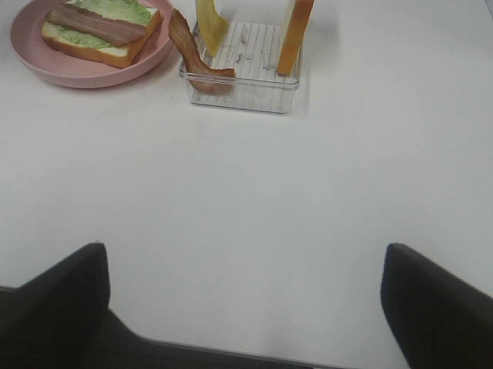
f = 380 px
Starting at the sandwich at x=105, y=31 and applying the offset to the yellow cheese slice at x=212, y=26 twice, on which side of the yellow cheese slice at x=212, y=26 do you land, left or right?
right
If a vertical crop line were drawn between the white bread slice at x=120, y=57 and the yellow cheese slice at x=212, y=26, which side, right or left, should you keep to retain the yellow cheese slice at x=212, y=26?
right
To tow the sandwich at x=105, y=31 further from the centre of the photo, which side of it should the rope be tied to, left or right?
left
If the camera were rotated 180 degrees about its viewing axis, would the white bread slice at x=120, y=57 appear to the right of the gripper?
yes
